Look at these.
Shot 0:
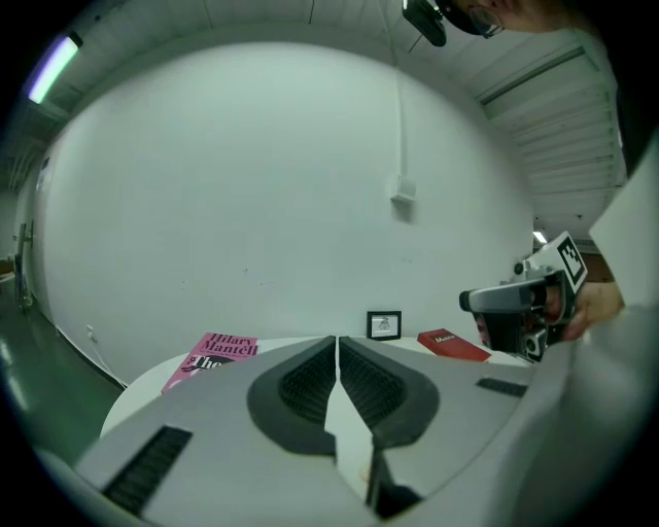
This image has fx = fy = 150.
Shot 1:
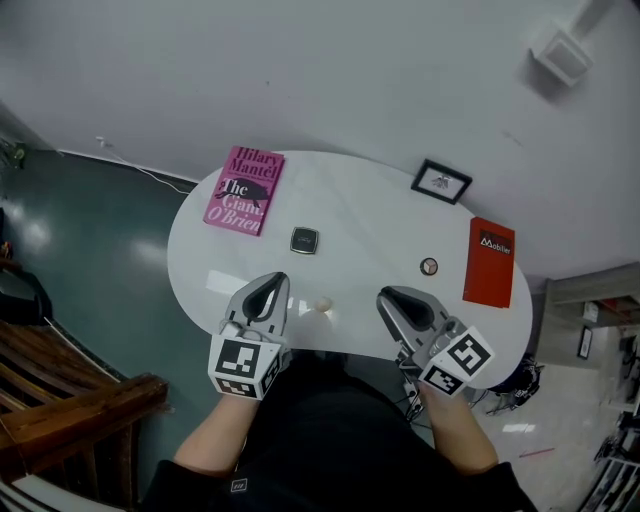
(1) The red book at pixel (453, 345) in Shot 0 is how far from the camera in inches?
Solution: 17.8 inches
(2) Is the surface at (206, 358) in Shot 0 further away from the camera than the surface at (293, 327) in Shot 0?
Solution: no
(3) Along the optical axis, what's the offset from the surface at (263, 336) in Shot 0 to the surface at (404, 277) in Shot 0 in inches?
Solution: 3.6 inches
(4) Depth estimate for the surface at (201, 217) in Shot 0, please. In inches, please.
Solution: 16.8 inches
